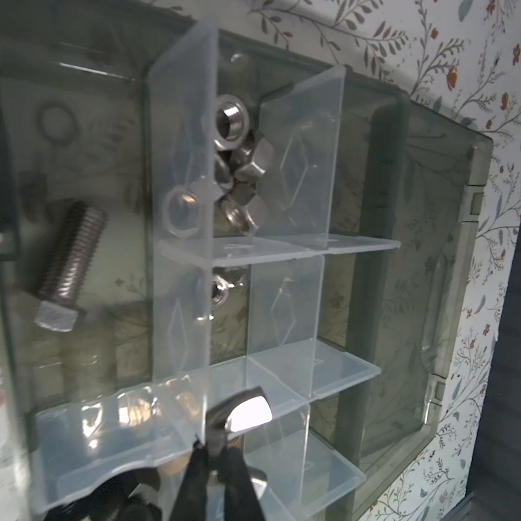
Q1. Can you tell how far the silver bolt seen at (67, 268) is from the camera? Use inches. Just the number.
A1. 5.1

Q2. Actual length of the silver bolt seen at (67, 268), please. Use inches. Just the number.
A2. 2.0

